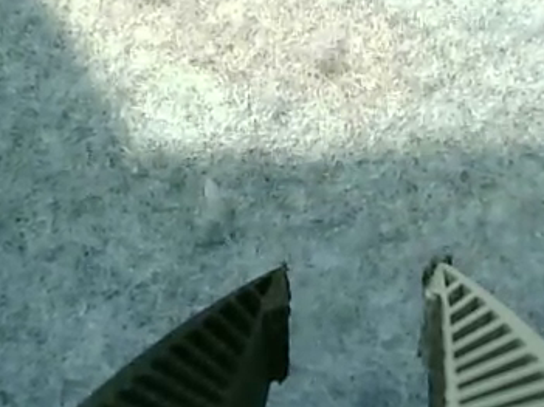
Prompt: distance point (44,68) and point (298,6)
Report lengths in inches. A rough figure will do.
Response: 3 inches

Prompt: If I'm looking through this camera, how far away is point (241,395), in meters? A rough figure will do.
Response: 0.10 meters

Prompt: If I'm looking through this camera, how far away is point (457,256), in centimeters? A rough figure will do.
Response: 14 centimeters

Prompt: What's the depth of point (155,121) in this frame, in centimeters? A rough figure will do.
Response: 17 centimeters

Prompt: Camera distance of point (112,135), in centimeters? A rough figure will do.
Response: 17 centimeters

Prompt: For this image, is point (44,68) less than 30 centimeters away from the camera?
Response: yes

